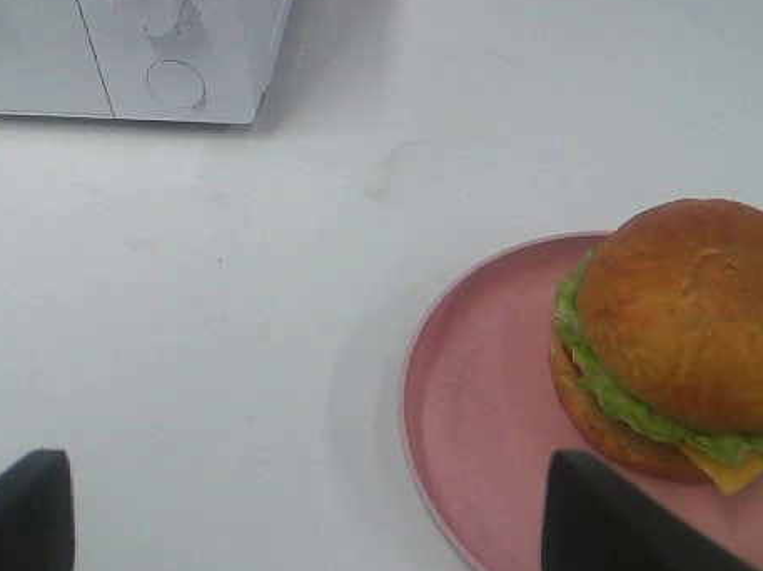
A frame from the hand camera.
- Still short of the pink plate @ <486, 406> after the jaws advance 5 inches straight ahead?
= Yes.
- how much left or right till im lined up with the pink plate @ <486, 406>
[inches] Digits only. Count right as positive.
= 3.5
